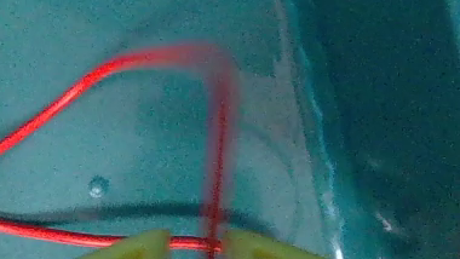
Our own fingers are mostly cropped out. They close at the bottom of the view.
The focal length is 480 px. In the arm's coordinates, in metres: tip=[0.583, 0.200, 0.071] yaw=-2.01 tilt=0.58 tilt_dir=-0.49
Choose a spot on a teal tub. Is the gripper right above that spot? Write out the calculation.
Teal tub: pixel (371, 85)
Going straight down, the gripper lands at: (192, 214)
Offset right in the image ~ 0.042 m
Offset up in the image ~ 0.034 m
Image right, in the arm's axes = (cos(yaw), sin(yaw)) = (cos(-2.01), sin(-2.01)) = (-0.425, -0.905)
Image up, in the arm's axes = (-sin(yaw), cos(yaw)) = (0.905, -0.425)
Move = offset right * image right + offset up * image up = 0.042 * (-0.425, -0.905) + 0.034 * (0.905, -0.425) = (0.013, -0.052) m
Goal = tip + move = (0.583, 0.200) + (0.013, -0.052) = (0.596, 0.148) m
Length of the move = sqrt(0.013**2 + (-0.052)**2) = 0.054 m
Lined up (within 0.02 m)? 0.054 >= 0.02, so no
